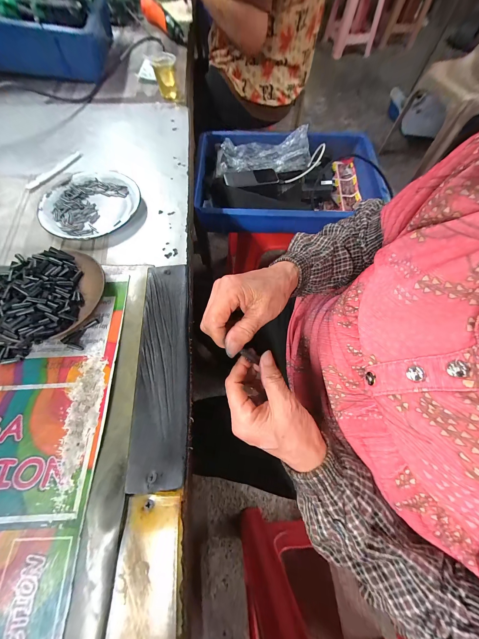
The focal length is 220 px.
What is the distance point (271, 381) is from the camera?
214 millimetres

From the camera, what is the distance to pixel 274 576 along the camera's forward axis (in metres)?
0.45

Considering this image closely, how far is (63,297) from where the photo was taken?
243mm

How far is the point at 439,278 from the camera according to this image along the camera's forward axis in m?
0.16

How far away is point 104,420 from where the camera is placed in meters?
0.20

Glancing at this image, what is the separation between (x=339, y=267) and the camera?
0.969 ft

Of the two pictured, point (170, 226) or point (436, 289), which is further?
point (170, 226)

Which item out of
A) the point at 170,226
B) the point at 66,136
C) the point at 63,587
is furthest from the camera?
the point at 66,136

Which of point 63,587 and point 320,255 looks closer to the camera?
point 63,587

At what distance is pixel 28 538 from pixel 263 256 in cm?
79.6

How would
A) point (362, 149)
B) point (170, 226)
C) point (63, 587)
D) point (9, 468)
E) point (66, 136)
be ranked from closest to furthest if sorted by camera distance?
point (63, 587), point (9, 468), point (170, 226), point (66, 136), point (362, 149)

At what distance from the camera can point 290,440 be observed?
7.53 inches

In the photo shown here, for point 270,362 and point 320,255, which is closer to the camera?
point 270,362

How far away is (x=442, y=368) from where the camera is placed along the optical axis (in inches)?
6.44

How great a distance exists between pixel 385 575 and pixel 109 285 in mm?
401

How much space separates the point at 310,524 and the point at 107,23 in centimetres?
117.6

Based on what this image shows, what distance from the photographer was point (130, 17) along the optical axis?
0.70 meters

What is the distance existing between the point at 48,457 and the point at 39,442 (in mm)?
17

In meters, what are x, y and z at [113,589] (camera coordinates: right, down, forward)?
(-0.092, 0.197, 0.157)

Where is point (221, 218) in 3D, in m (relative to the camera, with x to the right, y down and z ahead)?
(-0.038, -0.219, 0.469)

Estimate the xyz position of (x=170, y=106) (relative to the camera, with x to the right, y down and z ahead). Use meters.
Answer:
(-0.148, -0.460, 0.466)

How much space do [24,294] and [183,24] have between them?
1232mm

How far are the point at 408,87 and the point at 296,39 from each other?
5.292ft
